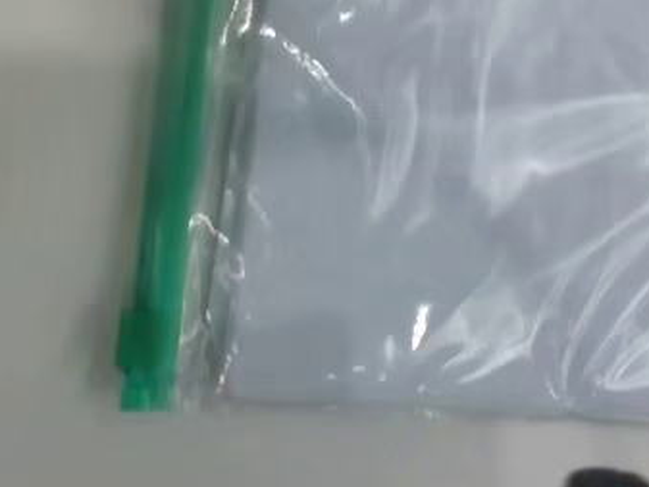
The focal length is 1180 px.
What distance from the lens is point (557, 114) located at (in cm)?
23.0

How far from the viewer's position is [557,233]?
23.3cm

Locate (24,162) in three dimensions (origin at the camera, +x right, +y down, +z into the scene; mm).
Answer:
(-51, -14, 199)

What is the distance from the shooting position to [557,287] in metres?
0.234

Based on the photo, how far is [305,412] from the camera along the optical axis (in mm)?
218

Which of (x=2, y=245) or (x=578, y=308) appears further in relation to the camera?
(x=578, y=308)

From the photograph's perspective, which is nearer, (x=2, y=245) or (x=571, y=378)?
(x=2, y=245)

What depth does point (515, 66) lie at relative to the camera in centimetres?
22.5

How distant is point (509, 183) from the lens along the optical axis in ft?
0.749

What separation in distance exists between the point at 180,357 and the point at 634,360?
0.092 m

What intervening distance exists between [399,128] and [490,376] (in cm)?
5.2

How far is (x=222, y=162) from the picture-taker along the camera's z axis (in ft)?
0.688

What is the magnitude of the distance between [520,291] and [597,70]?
0.045 meters

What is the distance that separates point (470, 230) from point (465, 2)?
0.138 feet

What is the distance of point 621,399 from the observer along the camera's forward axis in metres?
0.239

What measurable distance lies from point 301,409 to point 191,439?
21 millimetres

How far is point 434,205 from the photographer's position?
8.79 inches

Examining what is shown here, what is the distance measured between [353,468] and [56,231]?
0.234 feet

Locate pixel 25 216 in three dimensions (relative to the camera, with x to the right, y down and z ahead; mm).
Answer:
(-51, -5, 200)

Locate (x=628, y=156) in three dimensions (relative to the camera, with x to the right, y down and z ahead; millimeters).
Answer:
(59, -17, 236)
